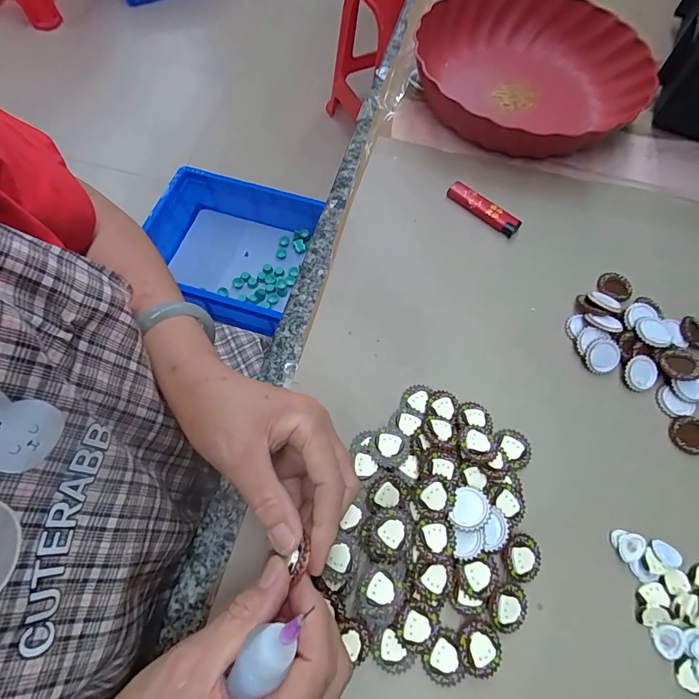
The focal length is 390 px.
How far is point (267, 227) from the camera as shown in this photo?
1.314 m

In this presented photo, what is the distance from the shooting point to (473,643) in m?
0.236

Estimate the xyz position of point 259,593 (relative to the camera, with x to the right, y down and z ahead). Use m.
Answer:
(-0.043, 0.117, 0.183)

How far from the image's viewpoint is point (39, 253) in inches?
7.18

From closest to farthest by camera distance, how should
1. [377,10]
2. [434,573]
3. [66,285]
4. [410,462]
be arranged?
[66,285] → [434,573] → [410,462] → [377,10]

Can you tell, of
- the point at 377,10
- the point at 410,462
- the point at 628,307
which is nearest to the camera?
the point at 410,462

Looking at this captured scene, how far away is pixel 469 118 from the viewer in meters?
0.393

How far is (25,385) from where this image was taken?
164 millimetres

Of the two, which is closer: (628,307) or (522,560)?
(522,560)

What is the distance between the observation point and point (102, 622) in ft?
0.594

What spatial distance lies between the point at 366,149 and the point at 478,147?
121 mm

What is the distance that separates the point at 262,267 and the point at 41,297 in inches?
43.15

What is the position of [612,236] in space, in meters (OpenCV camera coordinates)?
(0.248, -0.105, 0.377)

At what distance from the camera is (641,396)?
1.046ft

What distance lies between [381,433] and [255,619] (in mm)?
137

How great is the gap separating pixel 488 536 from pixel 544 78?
0.557m

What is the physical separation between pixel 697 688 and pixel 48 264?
43.7 centimetres

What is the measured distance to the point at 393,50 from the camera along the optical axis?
50.8 cm

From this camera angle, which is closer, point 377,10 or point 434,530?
point 434,530

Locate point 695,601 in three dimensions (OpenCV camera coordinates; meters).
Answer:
(0.225, 0.165, 0.257)

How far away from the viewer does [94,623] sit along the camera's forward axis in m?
0.179

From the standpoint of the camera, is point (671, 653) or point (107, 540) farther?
point (671, 653)

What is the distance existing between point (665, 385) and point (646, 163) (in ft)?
0.883
